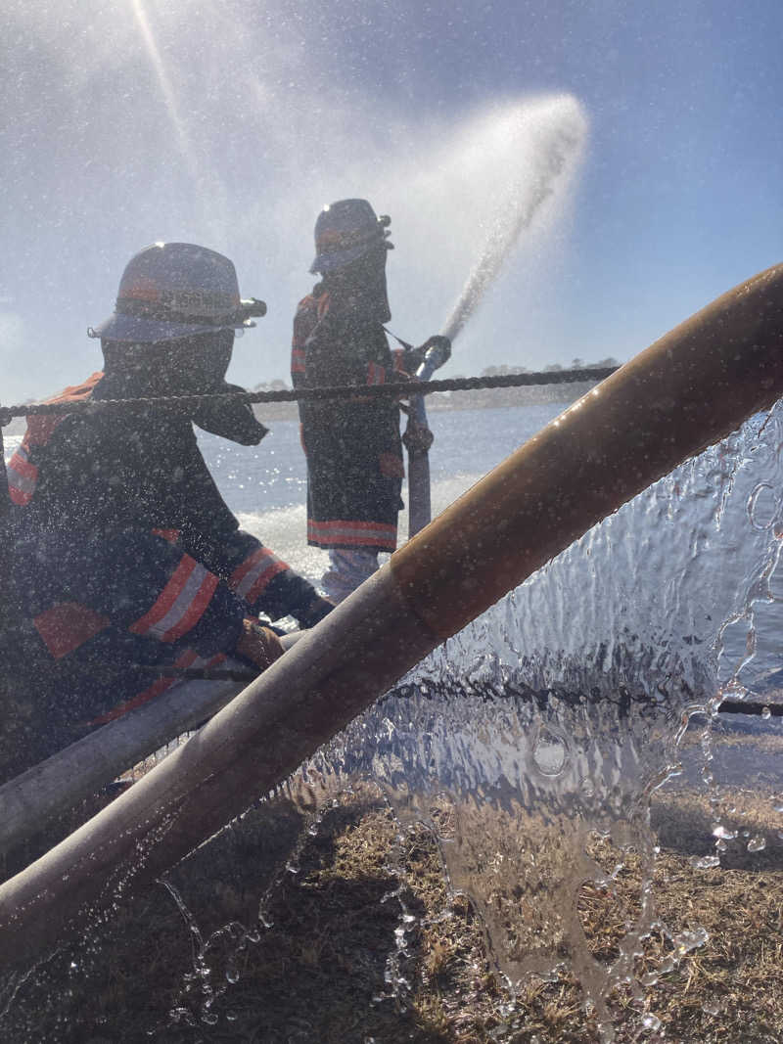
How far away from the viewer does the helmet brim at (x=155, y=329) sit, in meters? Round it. Maybe 1.98 meters.
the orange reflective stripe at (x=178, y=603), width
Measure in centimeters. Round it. About 9 centimeters across.
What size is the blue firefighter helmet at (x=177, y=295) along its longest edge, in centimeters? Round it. Around 36 centimeters long.
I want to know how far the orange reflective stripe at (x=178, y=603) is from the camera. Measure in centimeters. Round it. Looks like 182 centimeters.
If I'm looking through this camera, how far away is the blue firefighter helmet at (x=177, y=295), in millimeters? Depth: 2012 millimeters.
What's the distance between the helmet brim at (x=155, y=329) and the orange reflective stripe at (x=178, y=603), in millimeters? Approximately 561 millimeters.
